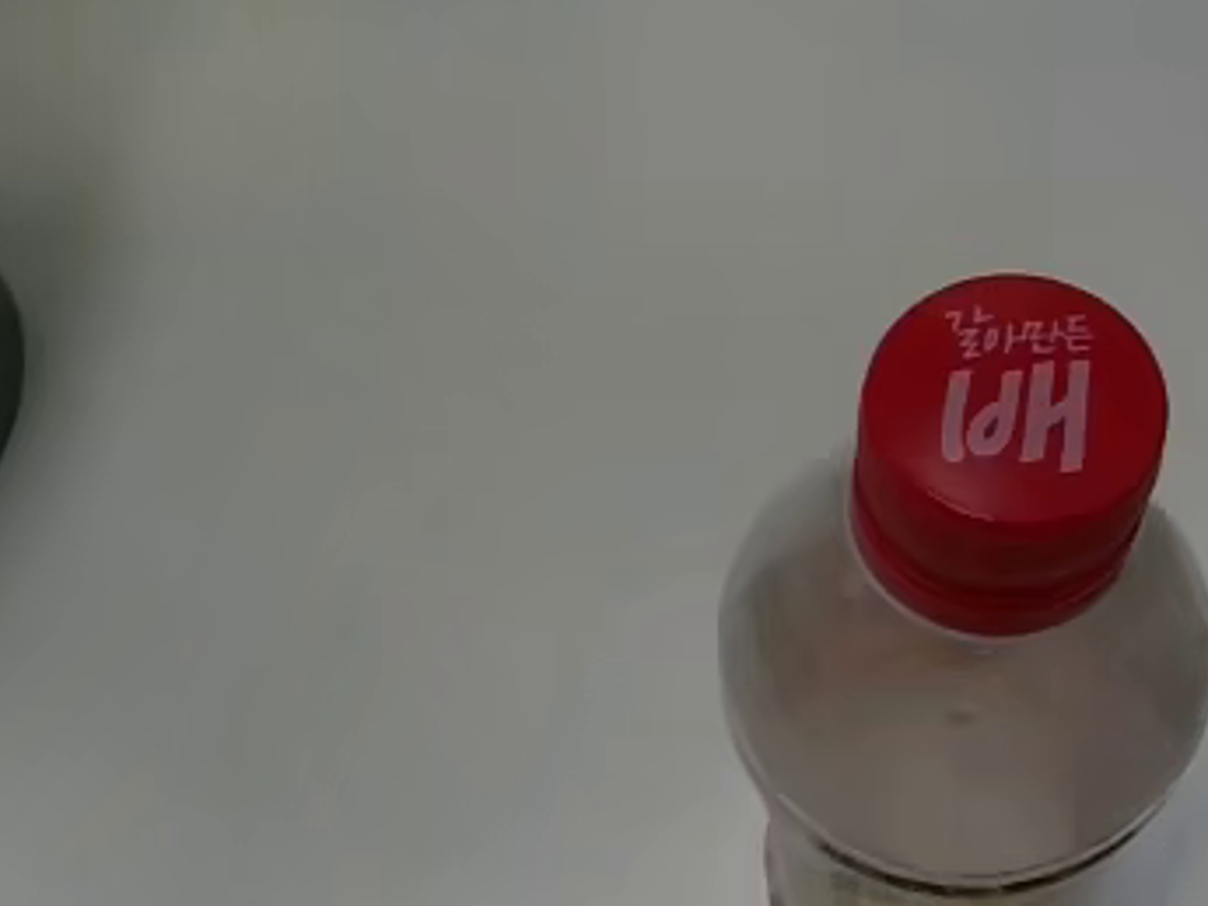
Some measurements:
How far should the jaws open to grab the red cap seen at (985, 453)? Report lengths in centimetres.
My estimate is 2.8 cm.
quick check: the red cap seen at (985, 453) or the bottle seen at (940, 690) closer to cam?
The red cap, I think.
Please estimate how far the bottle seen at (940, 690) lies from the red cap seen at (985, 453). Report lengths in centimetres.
About 4.0 cm apart.
